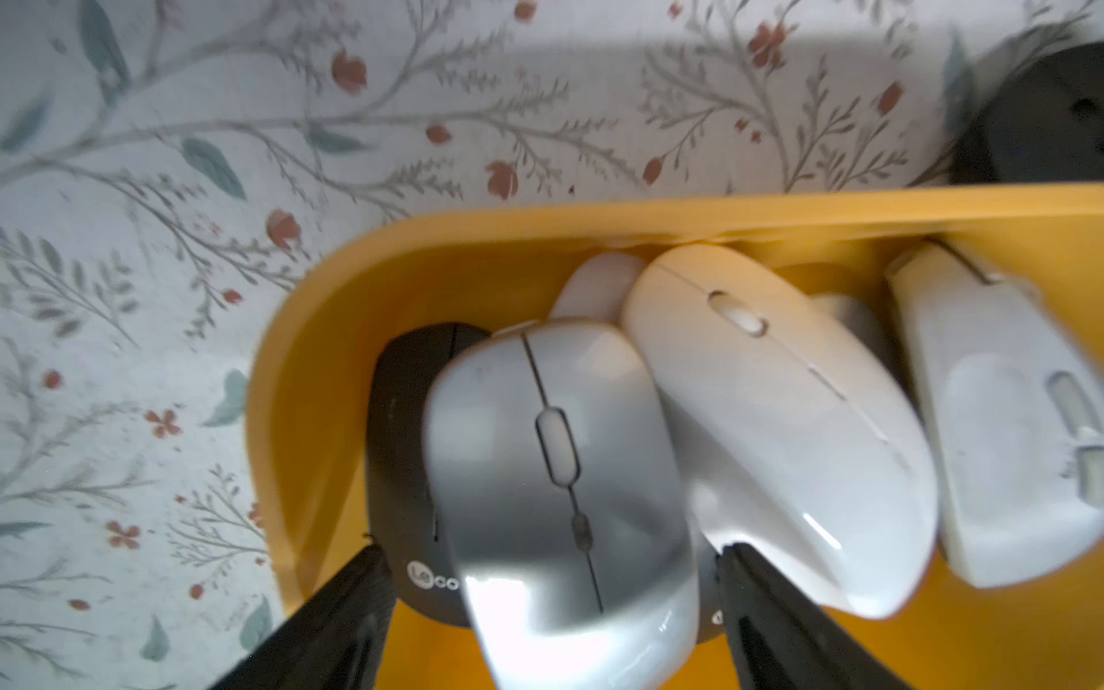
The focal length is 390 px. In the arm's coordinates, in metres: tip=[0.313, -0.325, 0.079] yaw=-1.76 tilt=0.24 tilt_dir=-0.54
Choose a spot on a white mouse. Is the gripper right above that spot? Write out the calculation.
White mouse: pixel (991, 334)
Spot straight below the gripper: (550, 563)
Offset right in the picture ~ 0.108 m
Offset up in the picture ~ 0.051 m
Picture right, in the arm's axes = (cos(yaw), sin(yaw)) = (cos(-1.76), sin(-1.76)) = (-0.188, -0.982)
Picture up, in the arm's axes = (-sin(yaw), cos(yaw)) = (0.982, -0.188)
Move = offset right * picture right + offset up * picture up = 0.108 * (-0.188, -0.982) + 0.051 * (0.982, -0.188) = (0.030, -0.116) m
Target = tip + move = (0.313, -0.325) + (0.030, -0.116) = (0.343, -0.441) m
Distance to move = sqrt(0.030**2 + (-0.116)**2) = 0.120 m
Lined up (within 0.02 m)? 0.120 >= 0.02, so no
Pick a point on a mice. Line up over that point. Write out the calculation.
Mice: pixel (549, 456)
Spot straight below the gripper: (550, 563)
Offset right in the picture ~ -0.001 m
Offset up in the picture ~ 0.030 m
Picture right, in the arm's axes = (cos(yaw), sin(yaw)) = (cos(-1.76), sin(-1.76)) = (-0.188, -0.982)
Picture up, in the arm's axes = (-sin(yaw), cos(yaw)) = (0.982, -0.188)
Move = offset right * picture right + offset up * picture up = -0.001 * (-0.188, -0.982) + 0.030 * (0.982, -0.188) = (0.030, -0.005) m
Target = tip + move = (0.313, -0.325) + (0.030, -0.005) = (0.343, -0.330) m
Distance to move = sqrt(0.030**2 + (-0.005)**2) = 0.030 m
Lined up already (within 0.02 m)? 0.030 >= 0.02, so no
